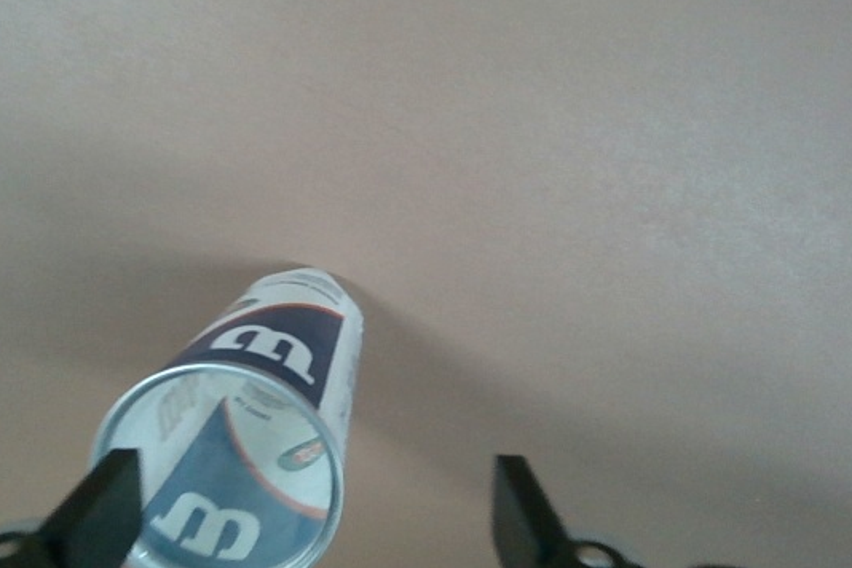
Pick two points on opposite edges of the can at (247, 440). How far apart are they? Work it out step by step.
Actual size ≈ 7.7 cm
Edges: (177, 358), (330, 537)
Size in the image = √((330 − 177)² + (537 − 358)²) = 235 px
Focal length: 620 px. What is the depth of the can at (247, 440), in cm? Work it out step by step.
Distance from the camera = focal length × actual size / size in the image = 620 × 7.7 / 235 = 20.3 cm
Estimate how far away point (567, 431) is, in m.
0.39
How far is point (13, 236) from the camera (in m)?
0.39
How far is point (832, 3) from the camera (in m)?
0.35
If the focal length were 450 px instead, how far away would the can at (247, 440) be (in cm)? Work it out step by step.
Distance from the camera = focal length × actual size / size in the image = 450 × 7.7 / 235 = 14.7 cm
